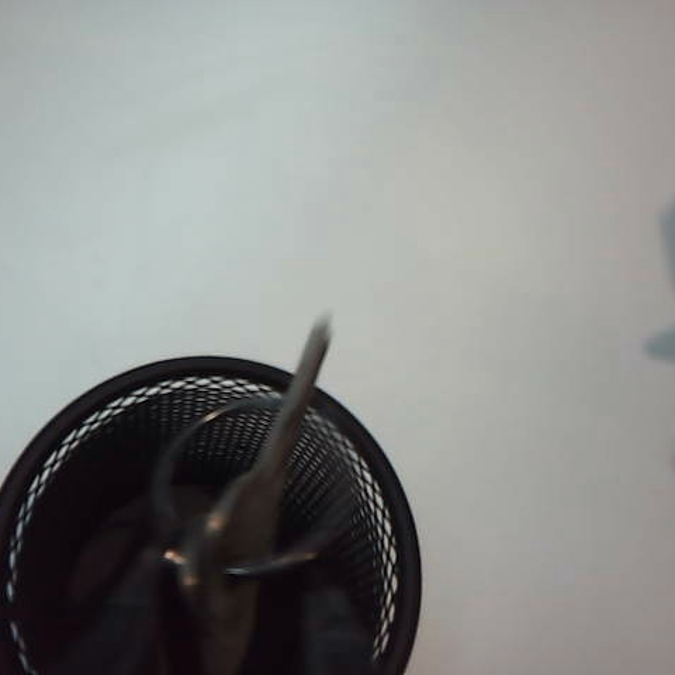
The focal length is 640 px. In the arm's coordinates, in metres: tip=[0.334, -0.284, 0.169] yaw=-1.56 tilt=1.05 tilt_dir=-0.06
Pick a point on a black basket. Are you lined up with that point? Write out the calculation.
Black basket: at (87, 463)
Going straight down, the gripper lands at: (207, 665)
Error right in the image ≈ -0.034 m
Error up in the image ≈ 0.036 m
Image right, in the arm's axes = (cos(yaw), sin(yaw)) = (cos(-1.56), sin(-1.56)) = (0.011, -1.000)
Image up, in the arm's axes = (-sin(yaw), cos(yaw)) = (1.000, 0.011)
Move = error right * image right + error up * image up = -0.034 * (0.011, -1.000) + 0.036 * (1.000, 0.011) = (0.036, 0.034) m
New position = tip + move = (0.334, -0.284) + (0.036, 0.034) = (0.370, -0.250) m
Length of the move = sqrt(0.036^2 + 0.034^2) = 0.050 m
Lined up (within 0.02 m)? 0.050 >= 0.02, so no
